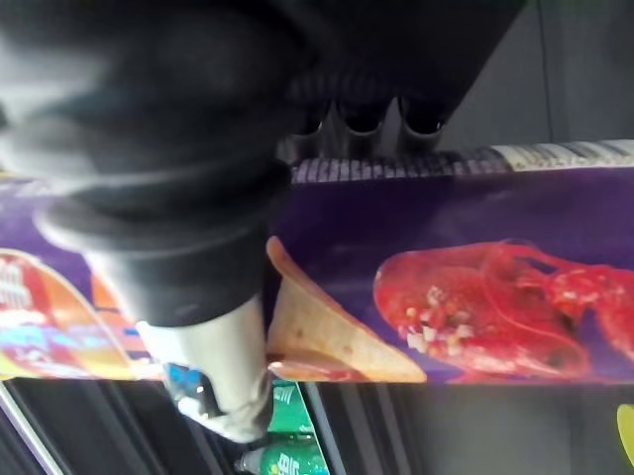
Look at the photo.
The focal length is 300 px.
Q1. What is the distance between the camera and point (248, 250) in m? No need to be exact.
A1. 0.06m

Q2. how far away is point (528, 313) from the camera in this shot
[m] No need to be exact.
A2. 0.07m

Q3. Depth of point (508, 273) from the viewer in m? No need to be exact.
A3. 0.07m

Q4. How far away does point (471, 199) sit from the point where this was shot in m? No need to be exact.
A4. 0.08m

